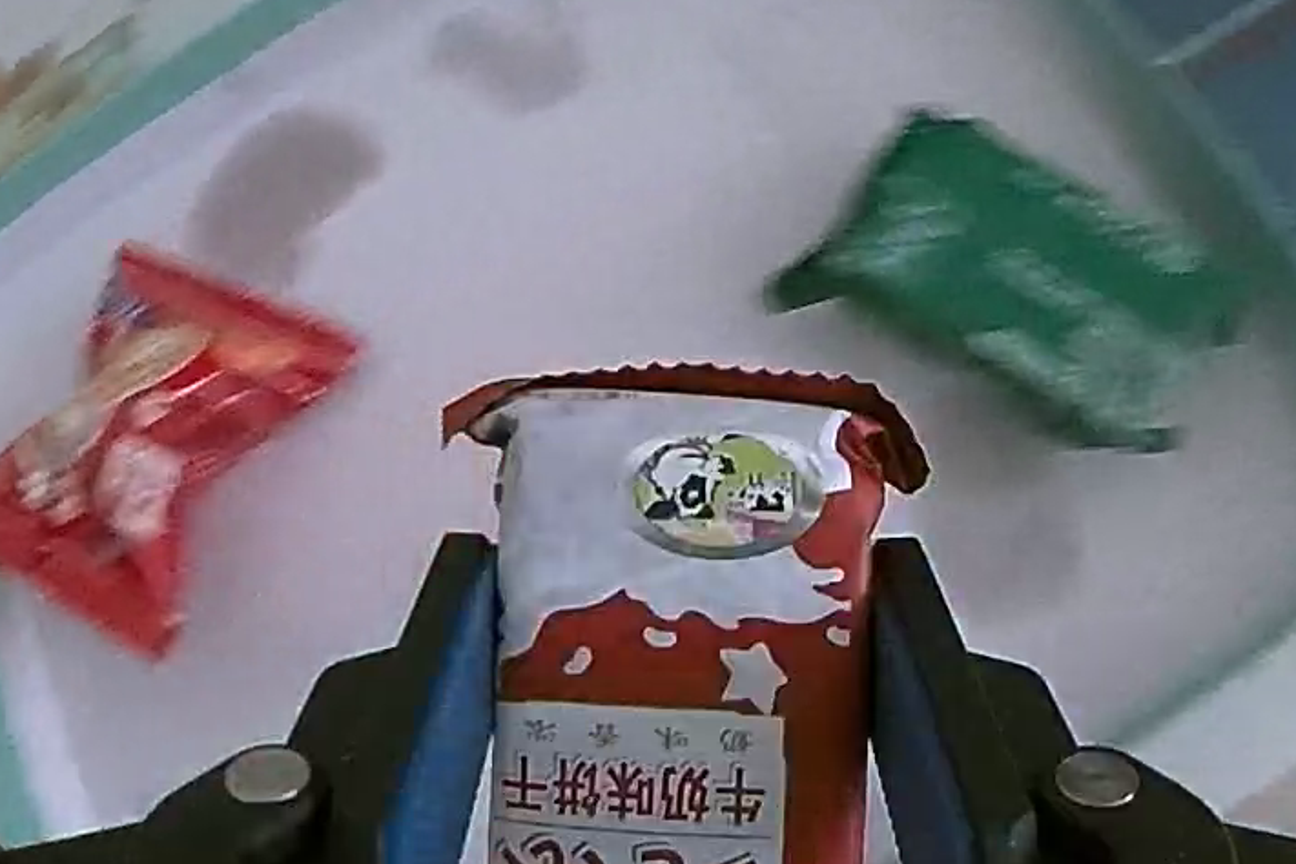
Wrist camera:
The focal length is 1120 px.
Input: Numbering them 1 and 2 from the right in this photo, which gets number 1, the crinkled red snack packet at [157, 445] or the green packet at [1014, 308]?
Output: the green packet
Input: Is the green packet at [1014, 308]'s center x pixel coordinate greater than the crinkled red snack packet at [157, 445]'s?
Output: yes
